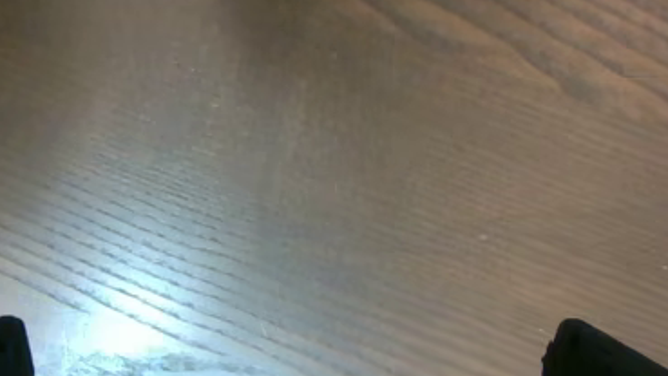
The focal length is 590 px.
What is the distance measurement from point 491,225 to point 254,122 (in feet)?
0.44

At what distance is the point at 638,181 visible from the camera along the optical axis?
0.32 metres

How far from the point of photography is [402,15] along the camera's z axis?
0.29m

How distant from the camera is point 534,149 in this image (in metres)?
0.31

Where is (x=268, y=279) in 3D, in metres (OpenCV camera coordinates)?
(-0.034, 0.046, 0.299)

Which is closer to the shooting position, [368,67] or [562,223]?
[368,67]

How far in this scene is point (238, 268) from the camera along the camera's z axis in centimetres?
29.6

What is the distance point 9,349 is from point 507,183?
0.870ft

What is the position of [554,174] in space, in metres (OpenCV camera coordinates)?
(0.113, -0.008, 0.315)

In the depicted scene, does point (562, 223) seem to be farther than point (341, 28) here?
Yes

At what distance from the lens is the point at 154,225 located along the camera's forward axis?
287mm

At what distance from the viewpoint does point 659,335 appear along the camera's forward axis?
334 mm

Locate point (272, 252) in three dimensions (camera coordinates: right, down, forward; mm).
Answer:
(-32, 32, 298)

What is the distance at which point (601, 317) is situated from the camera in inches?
12.91

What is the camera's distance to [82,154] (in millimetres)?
278

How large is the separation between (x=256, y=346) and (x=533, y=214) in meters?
0.16

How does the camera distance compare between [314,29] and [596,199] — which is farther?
[596,199]

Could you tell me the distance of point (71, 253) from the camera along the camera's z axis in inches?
11.13

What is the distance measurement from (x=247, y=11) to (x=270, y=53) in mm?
23

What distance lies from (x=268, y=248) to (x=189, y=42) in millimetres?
110

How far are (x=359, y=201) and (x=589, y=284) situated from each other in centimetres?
13.1
